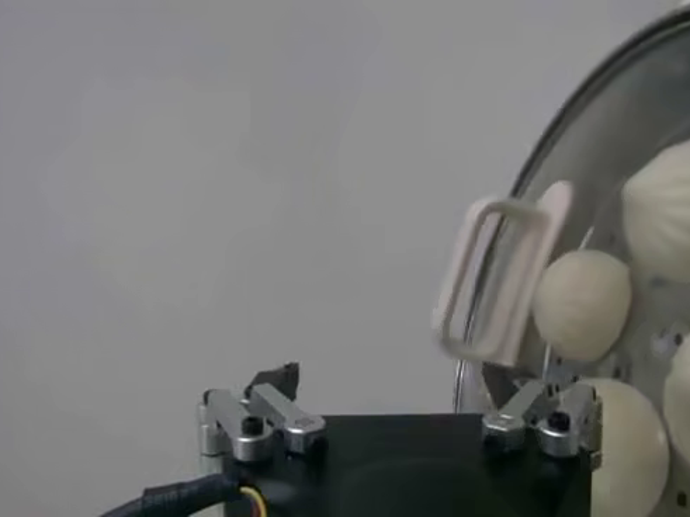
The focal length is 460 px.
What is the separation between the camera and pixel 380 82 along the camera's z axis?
547mm

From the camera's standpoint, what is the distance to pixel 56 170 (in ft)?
1.825

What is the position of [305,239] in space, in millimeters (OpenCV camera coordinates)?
(-47, -23, 559)

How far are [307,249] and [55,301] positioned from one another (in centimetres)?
30.8

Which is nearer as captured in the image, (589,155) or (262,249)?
(589,155)

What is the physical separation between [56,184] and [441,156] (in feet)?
1.503

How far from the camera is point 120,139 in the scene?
554 mm

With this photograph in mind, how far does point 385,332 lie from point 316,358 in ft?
0.301

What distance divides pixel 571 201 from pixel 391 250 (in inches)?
10.92

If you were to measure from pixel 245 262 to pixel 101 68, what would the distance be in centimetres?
27.9

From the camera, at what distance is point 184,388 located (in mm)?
577

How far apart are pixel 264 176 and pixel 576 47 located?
41.6 centimetres

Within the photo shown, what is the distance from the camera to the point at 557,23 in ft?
1.816

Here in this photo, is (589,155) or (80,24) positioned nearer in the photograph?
(589,155)

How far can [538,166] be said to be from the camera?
318 mm

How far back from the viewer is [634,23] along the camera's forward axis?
21.59 inches

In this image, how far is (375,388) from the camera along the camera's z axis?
57.9 centimetres

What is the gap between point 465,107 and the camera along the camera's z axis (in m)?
0.551

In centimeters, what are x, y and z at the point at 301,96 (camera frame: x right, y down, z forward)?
(-5.0, -19.0, 54.5)

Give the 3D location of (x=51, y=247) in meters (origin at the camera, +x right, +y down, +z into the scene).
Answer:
(-0.349, -0.012, 0.562)
